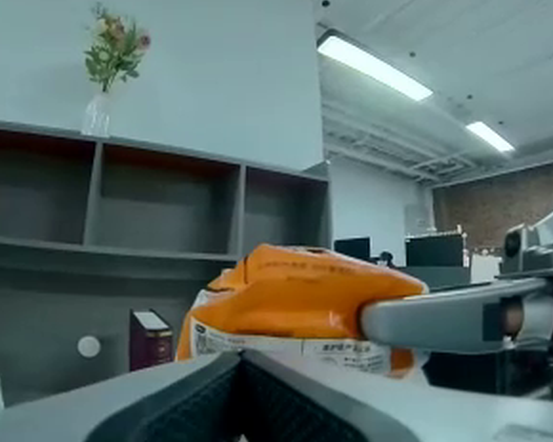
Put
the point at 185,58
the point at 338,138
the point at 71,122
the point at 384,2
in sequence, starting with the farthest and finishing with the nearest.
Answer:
the point at 338,138 > the point at 384,2 > the point at 185,58 > the point at 71,122

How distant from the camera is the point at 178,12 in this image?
2.404ft

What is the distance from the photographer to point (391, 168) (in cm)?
499.6

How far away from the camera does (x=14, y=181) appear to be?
1.549ft

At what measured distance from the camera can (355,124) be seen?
3630 mm

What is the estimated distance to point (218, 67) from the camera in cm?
78.3

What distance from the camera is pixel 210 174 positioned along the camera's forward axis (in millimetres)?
706

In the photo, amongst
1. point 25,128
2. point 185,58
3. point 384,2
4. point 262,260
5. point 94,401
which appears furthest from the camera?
point 384,2

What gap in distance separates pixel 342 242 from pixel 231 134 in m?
3.195

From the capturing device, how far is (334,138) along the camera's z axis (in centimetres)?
429.7

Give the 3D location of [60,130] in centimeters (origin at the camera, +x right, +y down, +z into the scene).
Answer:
(-40.9, -17.7, 44.2)

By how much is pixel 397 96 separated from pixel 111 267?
3.500m

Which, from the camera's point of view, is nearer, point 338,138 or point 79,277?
point 79,277

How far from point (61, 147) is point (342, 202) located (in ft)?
14.018

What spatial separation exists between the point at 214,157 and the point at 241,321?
0.504 meters

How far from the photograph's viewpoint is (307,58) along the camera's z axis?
3.228ft

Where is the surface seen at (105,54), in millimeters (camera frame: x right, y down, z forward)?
(-345, -354, 482)

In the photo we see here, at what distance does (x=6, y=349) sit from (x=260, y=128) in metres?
0.871

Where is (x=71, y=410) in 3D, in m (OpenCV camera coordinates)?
(-0.051, 0.050, 0.055)

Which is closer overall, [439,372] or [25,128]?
[439,372]

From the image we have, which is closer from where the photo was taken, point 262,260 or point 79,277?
point 262,260

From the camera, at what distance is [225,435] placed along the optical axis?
0.094m

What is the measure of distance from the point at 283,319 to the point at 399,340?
0.065m
